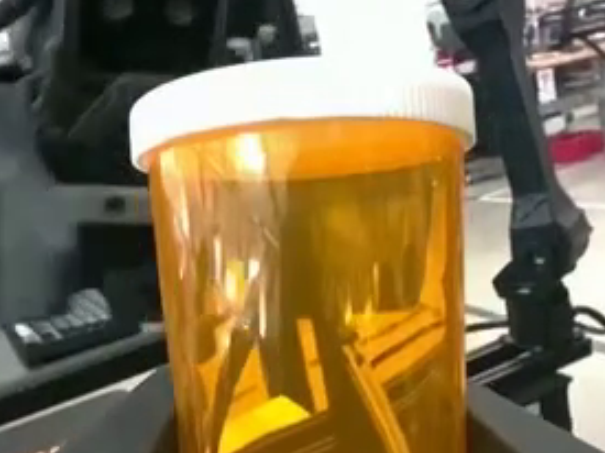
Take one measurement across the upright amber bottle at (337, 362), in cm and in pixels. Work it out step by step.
Real size ≈ 3.6 cm
Endpoints: (170, 367), (462, 359)
Size in pixels = √((462 − 170)² + (367 − 359)²) = 292 px
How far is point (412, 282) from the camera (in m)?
0.082
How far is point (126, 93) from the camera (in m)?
0.199
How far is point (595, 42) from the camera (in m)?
4.893
